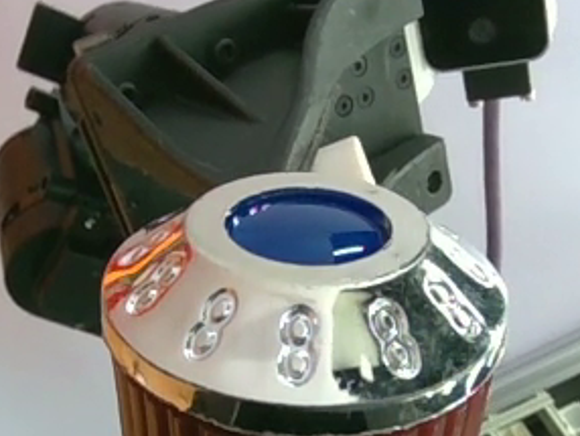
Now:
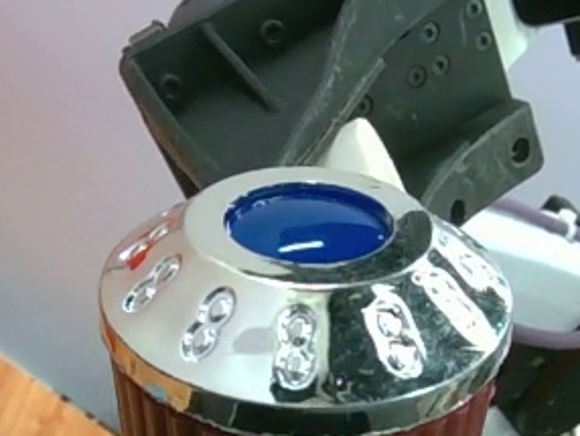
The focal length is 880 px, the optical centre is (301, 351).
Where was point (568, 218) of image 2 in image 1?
hidden
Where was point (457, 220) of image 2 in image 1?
hidden
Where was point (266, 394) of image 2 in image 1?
moved
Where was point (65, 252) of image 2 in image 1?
out of view
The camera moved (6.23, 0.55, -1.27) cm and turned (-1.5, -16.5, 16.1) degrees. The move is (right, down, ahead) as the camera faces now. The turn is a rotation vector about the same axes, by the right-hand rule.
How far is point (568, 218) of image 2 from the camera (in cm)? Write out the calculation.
In image 1: hidden, so can't triangulate
Estimated depth ≈ 51.0 cm
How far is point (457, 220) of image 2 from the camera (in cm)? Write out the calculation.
In image 1: hidden, so can't triangulate
Estimated depth ≈ 24.7 cm
